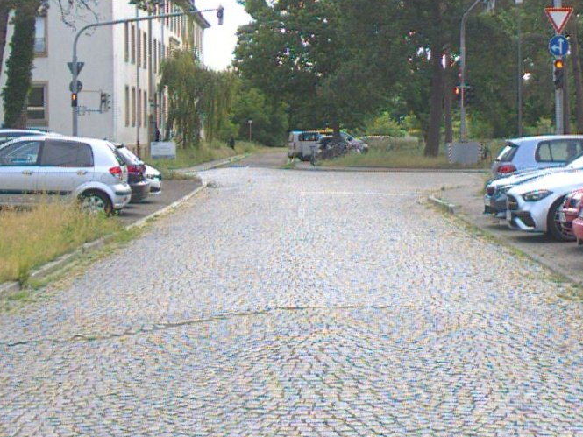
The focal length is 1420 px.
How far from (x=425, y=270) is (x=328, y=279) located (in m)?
1.65

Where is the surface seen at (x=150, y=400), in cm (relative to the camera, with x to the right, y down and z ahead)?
(-83, 102, 843)

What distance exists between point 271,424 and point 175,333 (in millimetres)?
3881

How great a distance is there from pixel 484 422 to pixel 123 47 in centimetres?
7143

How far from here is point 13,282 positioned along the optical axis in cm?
1542

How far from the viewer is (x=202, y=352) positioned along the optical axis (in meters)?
10.2

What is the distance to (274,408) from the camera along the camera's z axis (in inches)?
314

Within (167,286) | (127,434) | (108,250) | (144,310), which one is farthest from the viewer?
(108,250)

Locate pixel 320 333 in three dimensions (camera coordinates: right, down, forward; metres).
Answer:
(0.23, 0.84, 10.94)

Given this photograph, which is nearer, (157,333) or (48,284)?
(157,333)

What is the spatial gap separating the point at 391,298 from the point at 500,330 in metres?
2.36

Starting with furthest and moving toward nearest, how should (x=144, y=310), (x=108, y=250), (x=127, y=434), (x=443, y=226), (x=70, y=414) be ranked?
(x=443, y=226) → (x=108, y=250) → (x=144, y=310) → (x=70, y=414) → (x=127, y=434)

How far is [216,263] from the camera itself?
17.3m

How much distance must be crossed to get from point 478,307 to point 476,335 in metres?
1.90

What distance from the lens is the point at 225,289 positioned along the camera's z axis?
14.3m

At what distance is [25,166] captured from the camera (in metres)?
26.3

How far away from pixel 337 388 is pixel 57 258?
10102 millimetres

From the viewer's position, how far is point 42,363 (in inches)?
390

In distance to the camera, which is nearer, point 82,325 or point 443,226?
point 82,325

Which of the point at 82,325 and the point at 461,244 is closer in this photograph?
the point at 82,325

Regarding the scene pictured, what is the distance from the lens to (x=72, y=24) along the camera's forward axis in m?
74.1

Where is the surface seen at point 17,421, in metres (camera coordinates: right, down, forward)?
(-1.52, 1.07, 7.96)

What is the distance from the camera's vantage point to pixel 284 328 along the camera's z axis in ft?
36.9
